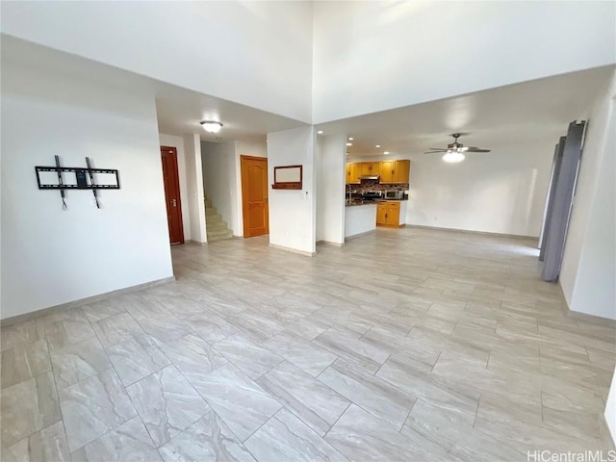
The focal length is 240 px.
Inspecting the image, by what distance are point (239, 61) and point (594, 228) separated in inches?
189

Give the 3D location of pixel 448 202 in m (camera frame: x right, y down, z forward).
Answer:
(4.82, -0.98, 8.30)

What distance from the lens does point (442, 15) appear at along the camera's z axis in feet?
10.2

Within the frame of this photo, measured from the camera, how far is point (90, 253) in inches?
120

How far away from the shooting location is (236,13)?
10.8ft

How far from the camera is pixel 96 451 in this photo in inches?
53.4

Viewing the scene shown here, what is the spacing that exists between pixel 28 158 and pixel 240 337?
297 cm

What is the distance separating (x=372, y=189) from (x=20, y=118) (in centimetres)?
927

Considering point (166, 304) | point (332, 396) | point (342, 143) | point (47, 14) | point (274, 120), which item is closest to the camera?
point (332, 396)

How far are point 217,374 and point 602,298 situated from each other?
4.08 meters

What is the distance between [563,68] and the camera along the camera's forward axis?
97.0 inches

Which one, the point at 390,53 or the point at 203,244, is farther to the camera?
the point at 203,244

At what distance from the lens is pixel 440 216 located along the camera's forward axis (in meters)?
8.52

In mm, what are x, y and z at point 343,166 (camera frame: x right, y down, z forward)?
(840, -1530, 5766)

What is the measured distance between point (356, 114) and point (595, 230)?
3.35 metres

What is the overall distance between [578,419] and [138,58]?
4.78m

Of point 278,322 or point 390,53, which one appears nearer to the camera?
point 278,322

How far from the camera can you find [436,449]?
54.3 inches

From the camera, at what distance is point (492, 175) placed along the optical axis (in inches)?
291

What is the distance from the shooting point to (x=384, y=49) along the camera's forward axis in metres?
3.65

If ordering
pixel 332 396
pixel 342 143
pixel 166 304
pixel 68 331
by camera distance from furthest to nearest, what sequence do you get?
1. pixel 342 143
2. pixel 166 304
3. pixel 68 331
4. pixel 332 396

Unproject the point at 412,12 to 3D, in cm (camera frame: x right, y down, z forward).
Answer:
(145, -304, 335)
